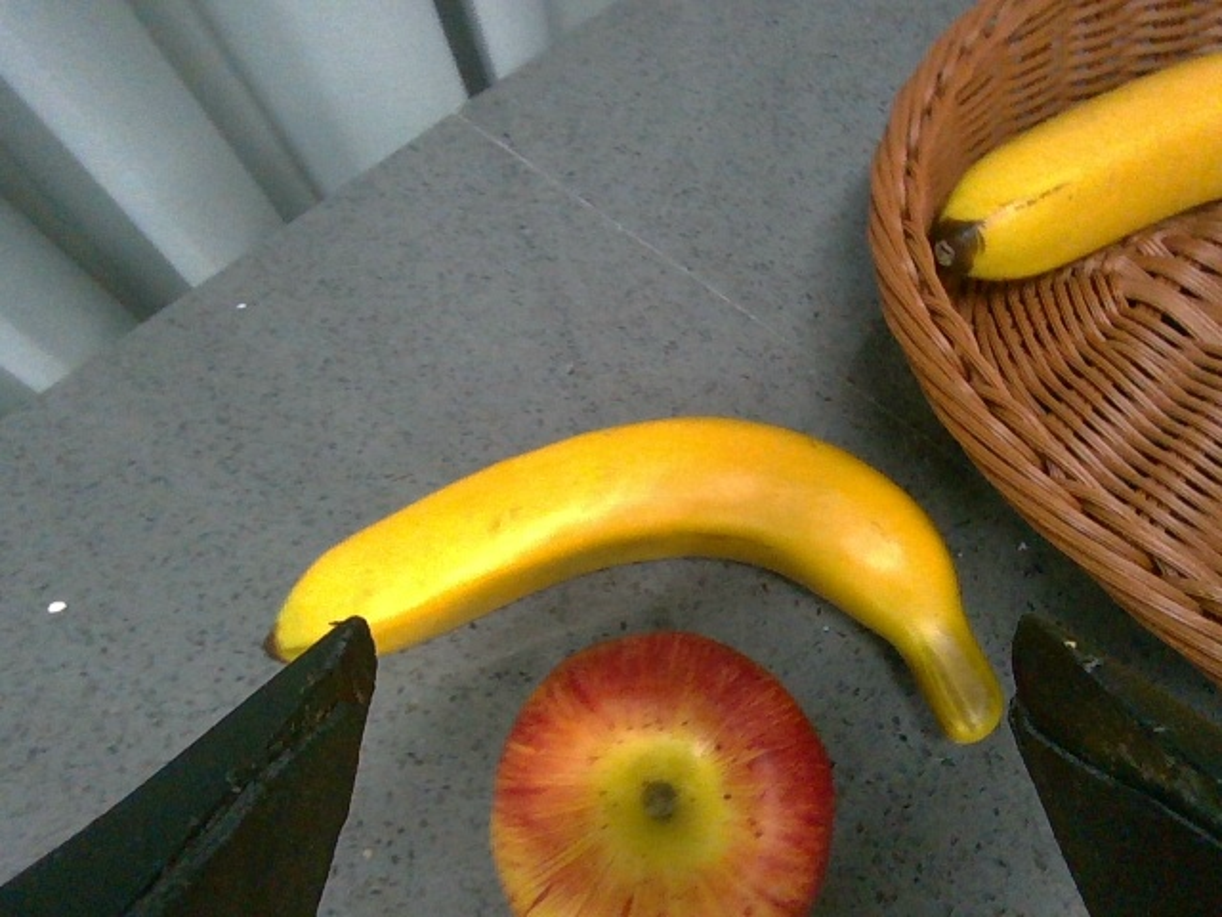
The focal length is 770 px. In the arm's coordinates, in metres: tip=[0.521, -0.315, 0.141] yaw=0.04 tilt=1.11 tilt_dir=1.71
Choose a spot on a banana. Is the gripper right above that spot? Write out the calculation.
Banana: pixel (1127, 161)
Going straight down, the gripper lands at: (701, 721)
Offset right in the image ≈ 0.126 m
Offset up in the image ≈ 0.151 m
Image right, in the arm's axes = (cos(yaw), sin(yaw)) = (cos(0.04), sin(0.04)) = (0.999, 0.040)
Image up, in the arm's axes = (-sin(yaw), cos(yaw)) = (-0.040, 0.999)
Move = offset right × image right + offset up × image up = 0.126 × (0.999, 0.040) + 0.151 × (-0.040, 0.999) = (0.120, 0.156) m
New position = tip + move = (0.521, -0.315) + (0.120, 0.156) = (0.641, -0.159) m
Length of the move = √(0.120² + 0.156²) = 0.197 m
Lined up (within 0.02 m)? 0.197 ≥ 0.02, so no
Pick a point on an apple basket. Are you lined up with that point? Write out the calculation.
Apple basket: pixel (1072, 377)
Going straight down, the gripper lands at: (701, 721)
Offset right in the image ≈ 0.112 m
Offset up in the image ≈ 0.109 m
Image right, in the arm's axes = (cos(yaw), sin(yaw)) = (cos(0.04), sin(0.04)) = (0.999, 0.040)
Image up, in the arm's axes = (-sin(yaw), cos(yaw)) = (-0.040, 0.999)
Move = offset right × image right + offset up × image up = 0.112 × (0.999, 0.040) + 0.109 × (-0.040, 0.999) = (0.108, 0.113) m
New position = tip + move = (0.521, -0.315) + (0.108, 0.113) = (0.629, -0.202) m
Length of the move = √(0.108² + 0.113²) = 0.156 m
Lined up (within 0.02 m)? 0.156 ≥ 0.02, so no
